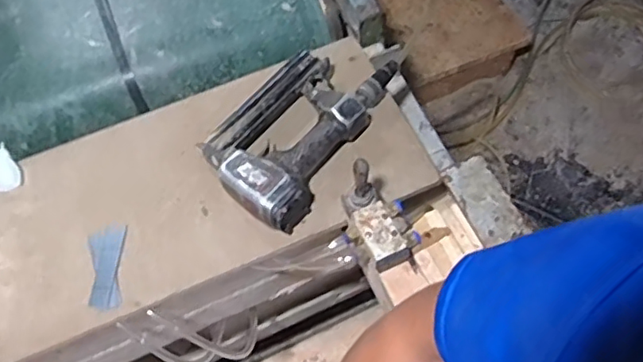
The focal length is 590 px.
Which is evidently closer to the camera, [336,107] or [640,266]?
[640,266]

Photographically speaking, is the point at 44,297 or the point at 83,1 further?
the point at 83,1

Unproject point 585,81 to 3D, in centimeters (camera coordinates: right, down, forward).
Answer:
(80.1, -30.1, 176.4)

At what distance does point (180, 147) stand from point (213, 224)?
13.2 cm

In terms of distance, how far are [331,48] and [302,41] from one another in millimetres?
209

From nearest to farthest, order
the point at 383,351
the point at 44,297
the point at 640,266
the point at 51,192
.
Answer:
the point at 640,266, the point at 383,351, the point at 44,297, the point at 51,192

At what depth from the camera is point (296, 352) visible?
1.08m

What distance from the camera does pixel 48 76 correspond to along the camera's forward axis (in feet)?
3.29

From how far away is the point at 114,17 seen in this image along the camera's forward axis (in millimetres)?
1050

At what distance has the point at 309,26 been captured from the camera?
1.05m

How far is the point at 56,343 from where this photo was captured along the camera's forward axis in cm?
68.7

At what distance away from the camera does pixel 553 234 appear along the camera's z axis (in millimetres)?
319

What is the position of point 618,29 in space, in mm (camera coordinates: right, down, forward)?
(935, -476, 1832)

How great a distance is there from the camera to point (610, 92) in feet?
5.76

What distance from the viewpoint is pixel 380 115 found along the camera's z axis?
80.1 cm

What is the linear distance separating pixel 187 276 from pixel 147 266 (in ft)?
0.18

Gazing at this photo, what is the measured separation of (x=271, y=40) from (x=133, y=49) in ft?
0.77

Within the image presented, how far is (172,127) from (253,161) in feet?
0.60

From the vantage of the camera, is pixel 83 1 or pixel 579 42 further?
pixel 579 42

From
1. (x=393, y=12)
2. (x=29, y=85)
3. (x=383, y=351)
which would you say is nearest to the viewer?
(x=383, y=351)

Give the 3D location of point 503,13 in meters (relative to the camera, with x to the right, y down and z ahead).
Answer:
(0.540, -0.495, 1.745)

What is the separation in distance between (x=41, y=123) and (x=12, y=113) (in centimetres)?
4.5

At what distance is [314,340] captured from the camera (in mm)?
1088
